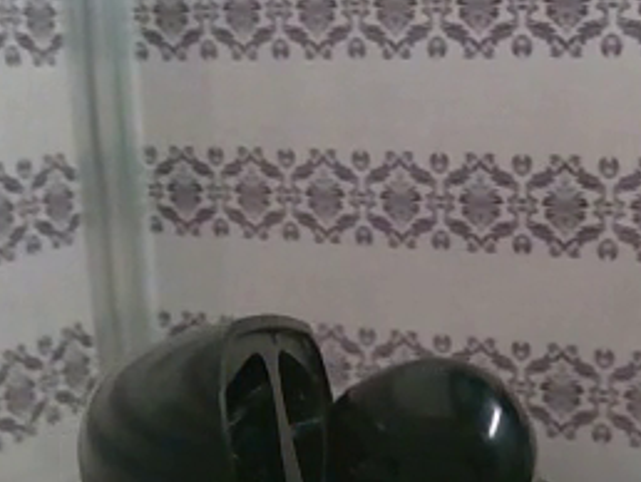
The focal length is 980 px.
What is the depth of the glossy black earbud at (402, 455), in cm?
7.1
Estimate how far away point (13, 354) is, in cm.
69.8
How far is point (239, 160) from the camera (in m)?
0.734
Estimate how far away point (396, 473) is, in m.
0.069
